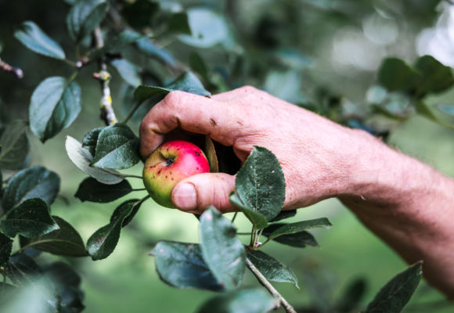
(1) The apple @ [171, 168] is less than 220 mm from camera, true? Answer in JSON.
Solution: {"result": false}
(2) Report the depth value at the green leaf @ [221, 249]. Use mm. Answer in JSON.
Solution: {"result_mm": 313}
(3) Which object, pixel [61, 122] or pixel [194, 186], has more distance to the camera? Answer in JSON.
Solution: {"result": "pixel [61, 122]"}
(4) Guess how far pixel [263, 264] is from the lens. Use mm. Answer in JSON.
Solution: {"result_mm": 368}
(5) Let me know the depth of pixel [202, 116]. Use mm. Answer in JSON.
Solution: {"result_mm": 389}
